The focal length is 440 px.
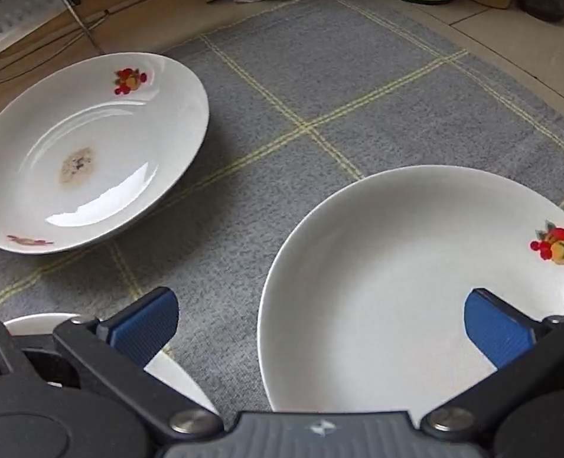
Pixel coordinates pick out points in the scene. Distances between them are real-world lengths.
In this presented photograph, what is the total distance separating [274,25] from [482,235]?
0.881 feet

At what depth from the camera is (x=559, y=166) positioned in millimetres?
258

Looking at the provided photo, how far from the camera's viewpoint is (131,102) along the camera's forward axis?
30.5 cm

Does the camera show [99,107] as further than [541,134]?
Yes

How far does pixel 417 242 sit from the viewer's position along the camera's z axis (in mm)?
224

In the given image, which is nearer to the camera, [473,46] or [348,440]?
[348,440]

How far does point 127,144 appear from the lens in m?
0.284

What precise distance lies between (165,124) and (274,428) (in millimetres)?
257

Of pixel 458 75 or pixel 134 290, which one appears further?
pixel 458 75

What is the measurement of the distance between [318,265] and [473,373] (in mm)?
91

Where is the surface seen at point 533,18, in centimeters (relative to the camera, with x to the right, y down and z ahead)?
(27.0, -22.4, 37.8)

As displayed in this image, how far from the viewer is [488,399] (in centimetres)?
6.3

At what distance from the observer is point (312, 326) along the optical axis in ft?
0.648

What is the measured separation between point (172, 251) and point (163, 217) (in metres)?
0.024

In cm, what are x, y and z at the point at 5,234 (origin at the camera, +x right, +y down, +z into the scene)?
(-16.6, 0.7, 22.6)

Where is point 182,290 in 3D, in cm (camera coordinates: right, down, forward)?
(-5.2, 3.3, 22.7)

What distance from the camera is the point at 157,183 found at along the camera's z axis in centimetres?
24.6

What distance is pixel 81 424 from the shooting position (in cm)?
6.0

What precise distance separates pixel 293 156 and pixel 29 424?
0.775 feet

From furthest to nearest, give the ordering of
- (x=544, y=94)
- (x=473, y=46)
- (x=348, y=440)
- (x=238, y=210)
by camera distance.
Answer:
(x=473, y=46) → (x=544, y=94) → (x=238, y=210) → (x=348, y=440)

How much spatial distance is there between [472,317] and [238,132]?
20.6 centimetres

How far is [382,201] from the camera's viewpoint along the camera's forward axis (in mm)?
219

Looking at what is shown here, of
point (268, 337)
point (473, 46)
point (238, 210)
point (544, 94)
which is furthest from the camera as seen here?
point (473, 46)
